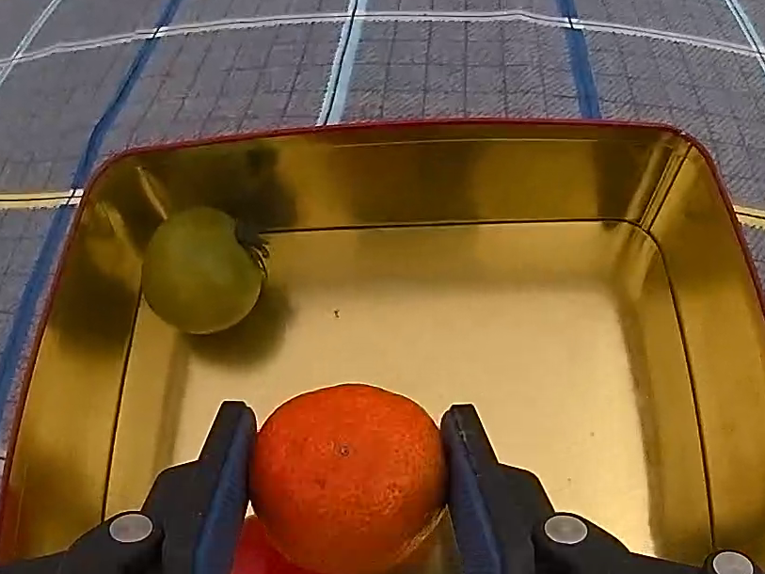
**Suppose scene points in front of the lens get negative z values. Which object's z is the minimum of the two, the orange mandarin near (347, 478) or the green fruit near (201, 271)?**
the green fruit

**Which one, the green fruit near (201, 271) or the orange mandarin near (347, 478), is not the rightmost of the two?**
the green fruit

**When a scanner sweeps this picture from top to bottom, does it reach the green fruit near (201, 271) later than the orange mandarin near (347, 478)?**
no

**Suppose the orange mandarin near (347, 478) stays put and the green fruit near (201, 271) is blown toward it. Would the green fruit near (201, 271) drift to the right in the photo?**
yes

